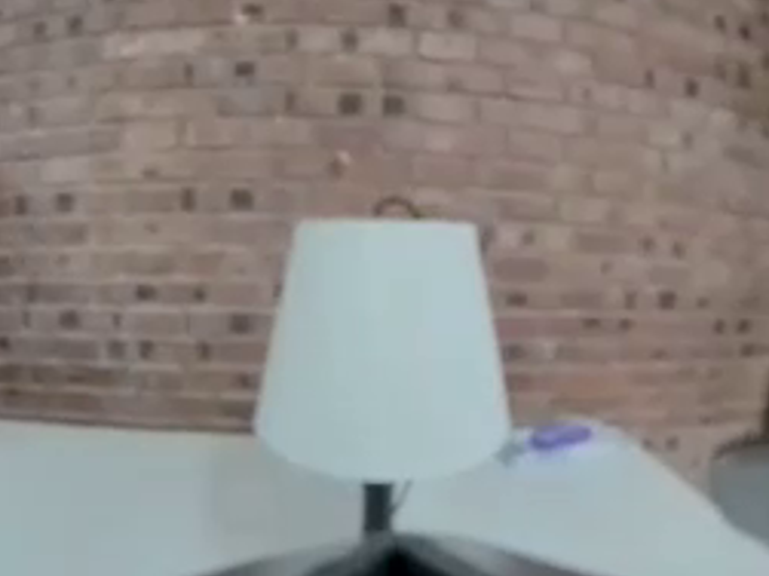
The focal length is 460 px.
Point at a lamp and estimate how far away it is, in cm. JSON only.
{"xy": [381, 344], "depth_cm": 30.6}
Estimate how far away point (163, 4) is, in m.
0.724
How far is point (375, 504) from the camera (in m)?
0.414
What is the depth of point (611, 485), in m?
0.615
